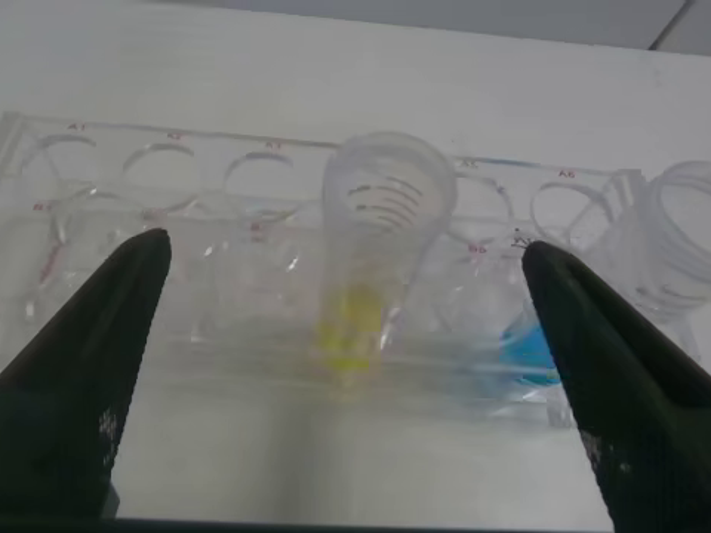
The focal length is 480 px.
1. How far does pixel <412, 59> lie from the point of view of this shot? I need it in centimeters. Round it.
32 cm
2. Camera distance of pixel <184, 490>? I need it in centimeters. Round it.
18 cm
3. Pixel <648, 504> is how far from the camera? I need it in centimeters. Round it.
8 cm
